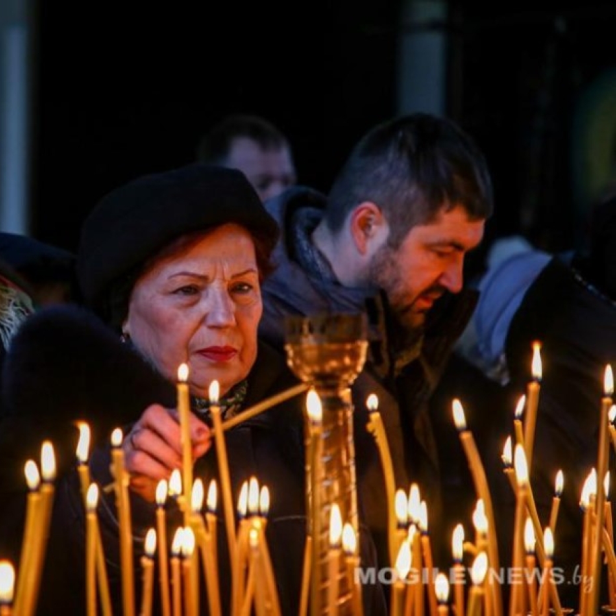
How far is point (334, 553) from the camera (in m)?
4.674
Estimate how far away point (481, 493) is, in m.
4.785
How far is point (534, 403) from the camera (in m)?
4.813
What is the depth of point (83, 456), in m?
4.857
